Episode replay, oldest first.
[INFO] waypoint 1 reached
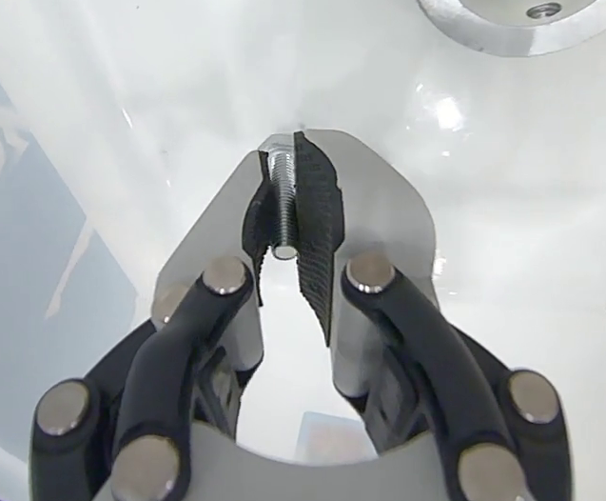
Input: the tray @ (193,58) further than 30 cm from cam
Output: No.
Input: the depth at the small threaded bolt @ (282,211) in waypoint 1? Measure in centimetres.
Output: About 12.4 cm.
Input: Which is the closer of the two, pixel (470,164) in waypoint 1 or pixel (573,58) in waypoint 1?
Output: Pixel (573,58) in waypoint 1.
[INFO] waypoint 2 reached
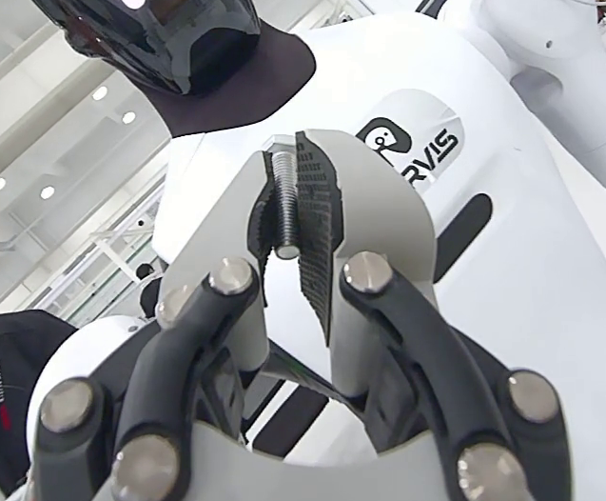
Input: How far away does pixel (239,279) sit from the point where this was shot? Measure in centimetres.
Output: About 8.9 cm.
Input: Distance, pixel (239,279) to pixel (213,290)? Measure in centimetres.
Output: About 0.5 cm.
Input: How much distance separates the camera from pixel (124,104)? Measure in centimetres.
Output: About 485.1 cm.
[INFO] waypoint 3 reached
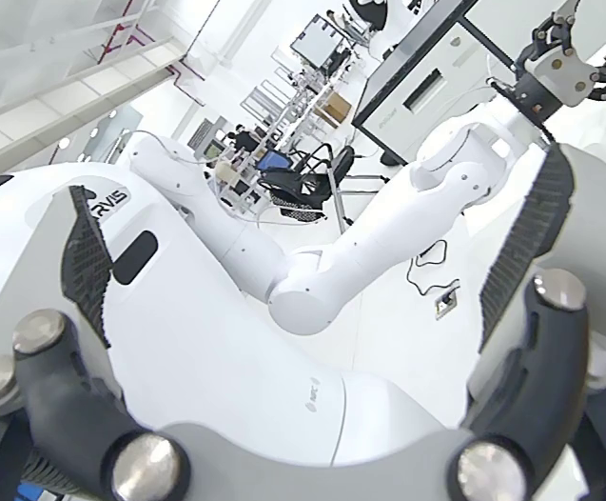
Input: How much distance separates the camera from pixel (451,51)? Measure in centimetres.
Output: About 92.4 cm.
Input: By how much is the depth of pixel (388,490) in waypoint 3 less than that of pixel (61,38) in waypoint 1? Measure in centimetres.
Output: 6.8 cm.
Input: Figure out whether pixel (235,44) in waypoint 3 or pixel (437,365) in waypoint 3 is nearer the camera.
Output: Pixel (437,365) in waypoint 3.
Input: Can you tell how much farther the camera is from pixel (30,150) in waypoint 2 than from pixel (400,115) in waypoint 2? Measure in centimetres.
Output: About 413.8 cm.
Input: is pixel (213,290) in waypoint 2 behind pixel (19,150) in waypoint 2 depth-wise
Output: No.
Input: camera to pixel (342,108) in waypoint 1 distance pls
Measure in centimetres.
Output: About 13.0 cm.
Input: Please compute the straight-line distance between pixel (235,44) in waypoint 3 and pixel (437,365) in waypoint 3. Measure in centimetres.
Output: About 544.1 cm.
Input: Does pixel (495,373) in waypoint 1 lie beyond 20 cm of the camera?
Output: No.
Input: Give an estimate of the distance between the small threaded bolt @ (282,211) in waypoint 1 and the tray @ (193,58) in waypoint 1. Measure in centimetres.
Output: About 5.2 cm.
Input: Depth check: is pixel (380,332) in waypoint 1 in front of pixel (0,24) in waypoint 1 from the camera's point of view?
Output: Yes.
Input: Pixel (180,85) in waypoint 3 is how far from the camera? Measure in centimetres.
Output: About 614.6 cm.
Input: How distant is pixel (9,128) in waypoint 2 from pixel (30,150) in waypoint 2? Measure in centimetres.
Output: About 51.2 cm.
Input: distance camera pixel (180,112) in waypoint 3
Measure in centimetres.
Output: About 626.3 cm.
